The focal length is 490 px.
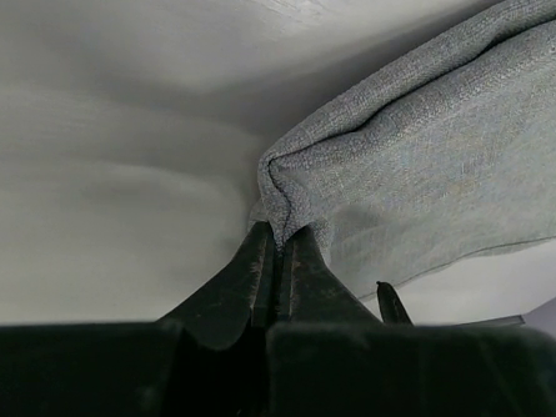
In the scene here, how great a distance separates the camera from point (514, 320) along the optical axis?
0.755 meters

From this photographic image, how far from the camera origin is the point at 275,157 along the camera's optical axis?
0.154m

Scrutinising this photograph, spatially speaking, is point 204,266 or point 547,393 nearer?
point 547,393

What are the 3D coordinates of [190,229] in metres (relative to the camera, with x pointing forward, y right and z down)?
(0.201, -0.035, 0.008)

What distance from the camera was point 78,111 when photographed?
5.14 inches

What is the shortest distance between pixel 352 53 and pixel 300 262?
72 millimetres

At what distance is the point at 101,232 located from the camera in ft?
0.596

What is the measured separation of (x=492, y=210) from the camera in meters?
0.288

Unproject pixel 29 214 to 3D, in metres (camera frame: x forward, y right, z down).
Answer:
(0.160, -0.079, 0.002)

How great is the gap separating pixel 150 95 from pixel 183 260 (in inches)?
4.06

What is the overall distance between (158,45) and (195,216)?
86 millimetres

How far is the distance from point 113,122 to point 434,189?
151mm

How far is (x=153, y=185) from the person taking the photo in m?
0.169

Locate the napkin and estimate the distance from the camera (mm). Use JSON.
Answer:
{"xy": [487, 141], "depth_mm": 212}

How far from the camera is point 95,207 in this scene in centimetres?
16.8

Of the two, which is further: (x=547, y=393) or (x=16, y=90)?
(x=16, y=90)

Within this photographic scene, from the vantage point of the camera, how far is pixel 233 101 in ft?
0.479

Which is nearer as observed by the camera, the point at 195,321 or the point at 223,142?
the point at 195,321
